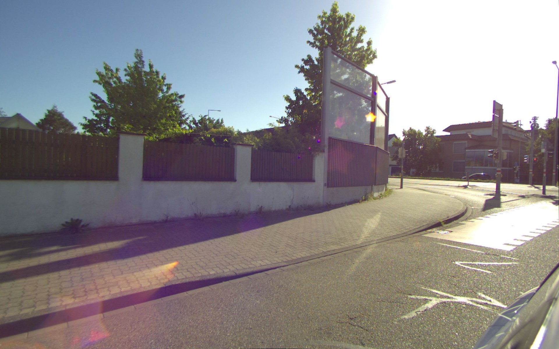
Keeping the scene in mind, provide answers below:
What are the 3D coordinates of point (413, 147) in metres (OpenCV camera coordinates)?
(28.29, -4.73, 59.48)

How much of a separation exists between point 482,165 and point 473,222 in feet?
191

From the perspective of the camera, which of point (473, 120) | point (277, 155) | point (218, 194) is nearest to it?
point (218, 194)

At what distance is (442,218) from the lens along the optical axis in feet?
28.2

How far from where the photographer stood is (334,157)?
1060cm

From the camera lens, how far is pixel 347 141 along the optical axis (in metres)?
11.2

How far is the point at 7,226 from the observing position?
17.4 feet

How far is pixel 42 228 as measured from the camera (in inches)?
220

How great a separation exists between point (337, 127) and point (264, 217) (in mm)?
4919

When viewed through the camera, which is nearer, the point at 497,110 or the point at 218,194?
the point at 218,194

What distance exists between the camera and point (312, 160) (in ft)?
33.0

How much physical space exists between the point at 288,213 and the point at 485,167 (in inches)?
2427

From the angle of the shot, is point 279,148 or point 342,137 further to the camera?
point 342,137

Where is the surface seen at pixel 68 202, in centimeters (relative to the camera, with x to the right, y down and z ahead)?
(-418, 61, 583)

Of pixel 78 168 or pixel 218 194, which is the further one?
pixel 218 194

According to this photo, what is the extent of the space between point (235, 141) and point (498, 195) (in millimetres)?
16516

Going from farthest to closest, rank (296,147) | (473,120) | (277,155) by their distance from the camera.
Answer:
(473,120), (296,147), (277,155)

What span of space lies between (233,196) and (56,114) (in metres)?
18.5

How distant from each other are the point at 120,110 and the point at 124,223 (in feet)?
10.2

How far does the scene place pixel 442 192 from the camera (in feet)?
59.1

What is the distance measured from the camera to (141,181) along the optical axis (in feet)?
21.8

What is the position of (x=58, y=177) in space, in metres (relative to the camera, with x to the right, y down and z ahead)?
(-4.26, 0.11, 5.66)

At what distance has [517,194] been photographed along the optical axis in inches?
705
